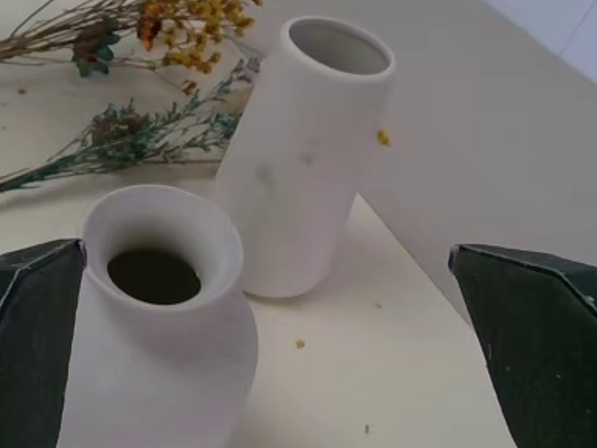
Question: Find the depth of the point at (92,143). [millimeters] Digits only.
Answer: 349

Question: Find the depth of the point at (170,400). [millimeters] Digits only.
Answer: 162

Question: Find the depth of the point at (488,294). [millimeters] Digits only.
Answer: 97

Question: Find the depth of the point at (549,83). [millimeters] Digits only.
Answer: 674

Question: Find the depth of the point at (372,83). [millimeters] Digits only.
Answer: 263

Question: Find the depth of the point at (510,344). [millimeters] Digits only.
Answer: 92

